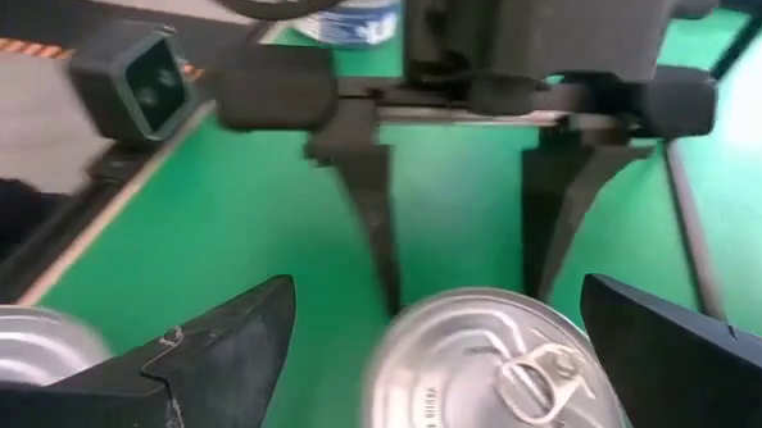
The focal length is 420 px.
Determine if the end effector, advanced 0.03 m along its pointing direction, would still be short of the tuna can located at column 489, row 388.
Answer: No.
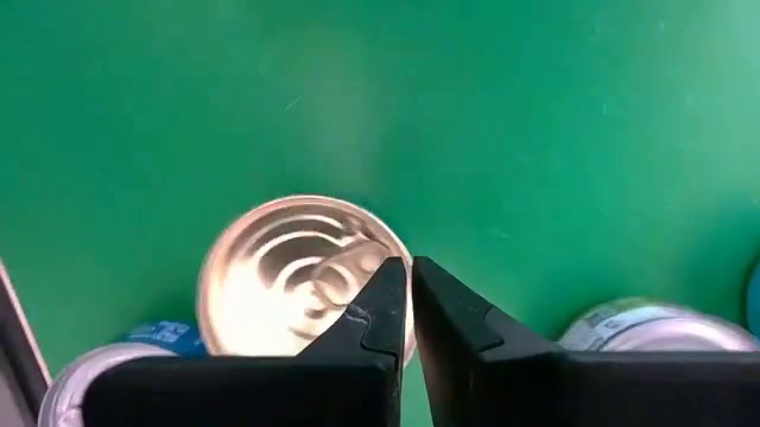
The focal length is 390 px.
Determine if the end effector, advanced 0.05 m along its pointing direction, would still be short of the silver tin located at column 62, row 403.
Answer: No.
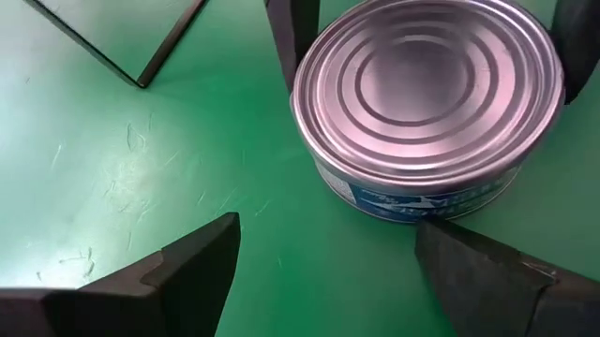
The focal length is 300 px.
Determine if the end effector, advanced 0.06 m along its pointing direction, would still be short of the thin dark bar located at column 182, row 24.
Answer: Yes.
